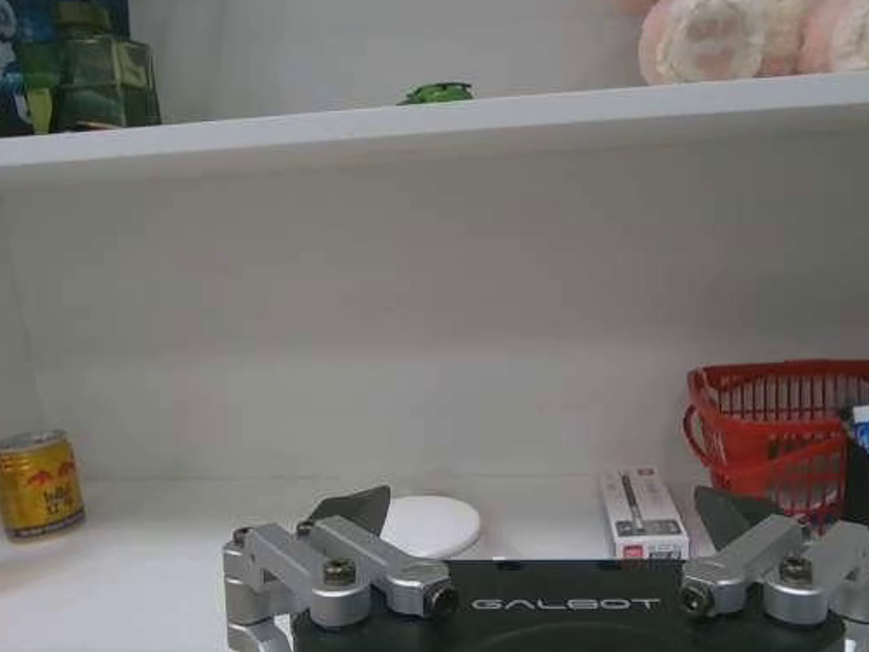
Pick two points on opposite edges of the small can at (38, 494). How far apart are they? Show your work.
Real size: about 9.4 cm
Edge pixels: (27, 435), (47, 535)
Apparent size = sqrt((47 - 27)^2 + (535 - 435)^2) = 102 px
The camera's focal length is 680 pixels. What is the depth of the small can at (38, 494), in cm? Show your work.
Depth = focal length * real size / apparent size = 680 * 9.4 / 102 = 62.7 cm
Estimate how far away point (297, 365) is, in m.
0.717
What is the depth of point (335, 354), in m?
0.710
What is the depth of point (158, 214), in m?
0.700
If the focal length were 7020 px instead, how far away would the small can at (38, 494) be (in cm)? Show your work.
Depth = focal length * real size / apparent size = 7020 * 9.4 / 102 = 646.9 cm
